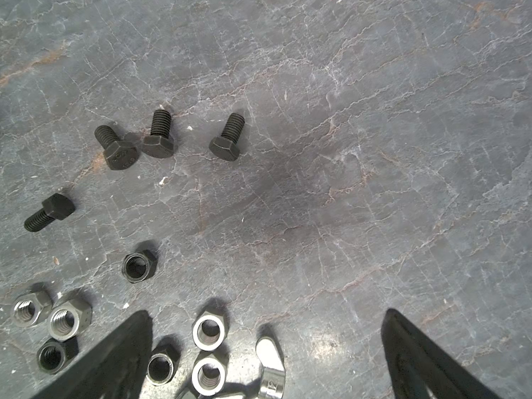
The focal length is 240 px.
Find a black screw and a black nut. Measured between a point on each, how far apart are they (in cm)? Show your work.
Black screw: pixel (122, 153), depth ≈ 18.3 cm
Black nut: pixel (138, 267), depth ≈ 18.8 cm
Gap in the image plane ≈ 8.4 cm
Depth gap = 18.8 − 18.3 = 0.5 cm
Distance = √(gap in the image plane² + depth gap²) = √(8.4² + 0.5²) = 8.4 cm
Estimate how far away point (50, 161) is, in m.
0.199
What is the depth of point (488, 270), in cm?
19.2
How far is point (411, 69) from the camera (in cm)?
21.2
